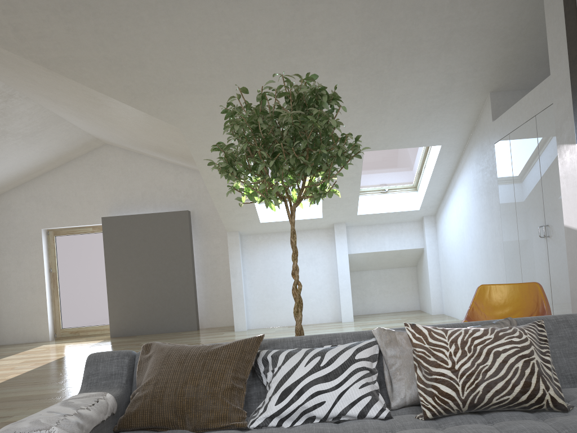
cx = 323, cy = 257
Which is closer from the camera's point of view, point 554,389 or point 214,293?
point 554,389

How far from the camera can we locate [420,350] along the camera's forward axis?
191cm

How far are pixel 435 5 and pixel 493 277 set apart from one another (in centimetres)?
319

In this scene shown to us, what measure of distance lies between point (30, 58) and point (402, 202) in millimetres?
5597

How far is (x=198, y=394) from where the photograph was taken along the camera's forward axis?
1926 millimetres

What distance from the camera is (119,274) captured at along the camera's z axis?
30.4ft

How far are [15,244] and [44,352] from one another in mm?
2797

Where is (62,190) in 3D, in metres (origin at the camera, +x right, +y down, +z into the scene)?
(-5.01, -1.30, 9.60)

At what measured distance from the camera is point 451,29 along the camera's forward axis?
16.1ft

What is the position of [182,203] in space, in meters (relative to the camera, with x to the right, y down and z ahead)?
(-2.71, -1.04, 9.63)

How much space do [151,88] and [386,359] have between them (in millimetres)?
4444

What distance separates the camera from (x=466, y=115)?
20.3 feet

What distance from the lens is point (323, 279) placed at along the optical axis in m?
8.80

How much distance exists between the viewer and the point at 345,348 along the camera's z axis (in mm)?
2062

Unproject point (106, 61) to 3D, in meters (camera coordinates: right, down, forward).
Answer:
(-2.13, -1.94, 4.92)

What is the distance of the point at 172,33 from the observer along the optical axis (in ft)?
15.4

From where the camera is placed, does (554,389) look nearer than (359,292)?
Yes

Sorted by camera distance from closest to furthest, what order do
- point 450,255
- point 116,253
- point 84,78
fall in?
1. point 84,78
2. point 450,255
3. point 116,253

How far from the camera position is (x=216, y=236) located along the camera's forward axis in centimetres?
963

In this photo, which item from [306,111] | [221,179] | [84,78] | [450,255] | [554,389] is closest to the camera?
[554,389]

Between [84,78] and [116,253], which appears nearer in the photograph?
[84,78]

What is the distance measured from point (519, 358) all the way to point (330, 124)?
140cm

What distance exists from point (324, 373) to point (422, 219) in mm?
7139
